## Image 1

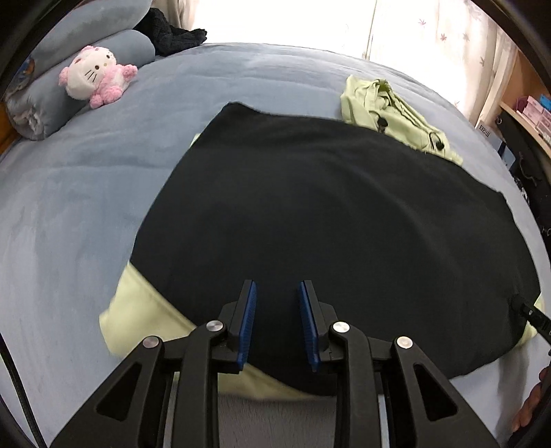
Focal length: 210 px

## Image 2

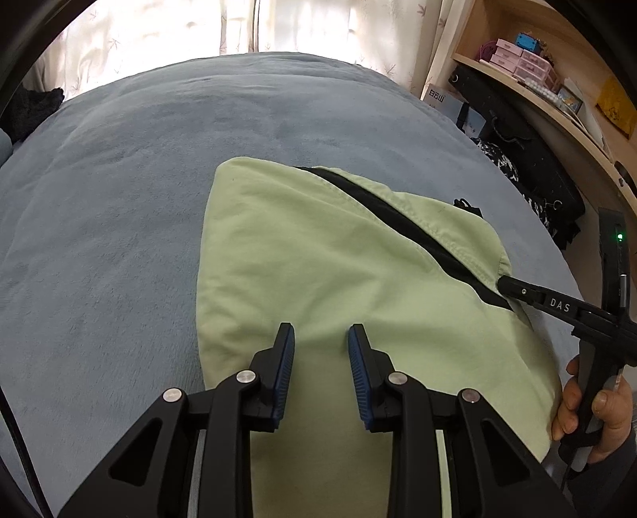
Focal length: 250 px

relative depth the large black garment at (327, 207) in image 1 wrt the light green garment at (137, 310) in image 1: 5.3 cm
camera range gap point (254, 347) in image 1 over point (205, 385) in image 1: 5.7 cm
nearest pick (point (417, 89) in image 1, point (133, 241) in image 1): Point (133, 241) in image 1
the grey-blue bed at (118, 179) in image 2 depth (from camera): 19.9 cm
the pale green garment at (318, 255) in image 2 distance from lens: 13.2 cm
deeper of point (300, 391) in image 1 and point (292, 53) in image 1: Point (292, 53) in image 1
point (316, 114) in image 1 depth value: 28.7 cm
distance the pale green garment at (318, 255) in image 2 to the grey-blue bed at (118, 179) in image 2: 26.0 cm
